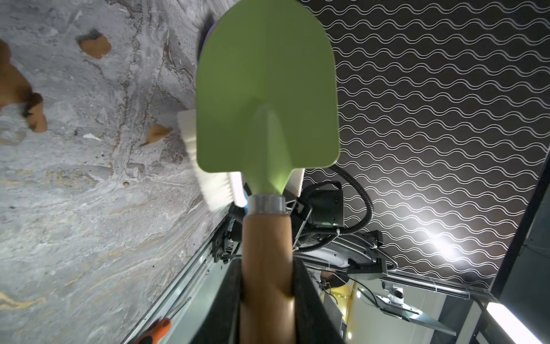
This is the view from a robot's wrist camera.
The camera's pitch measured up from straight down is 81°.
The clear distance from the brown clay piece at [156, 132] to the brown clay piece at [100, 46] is 8.6 cm.
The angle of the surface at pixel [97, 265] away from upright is 90°.
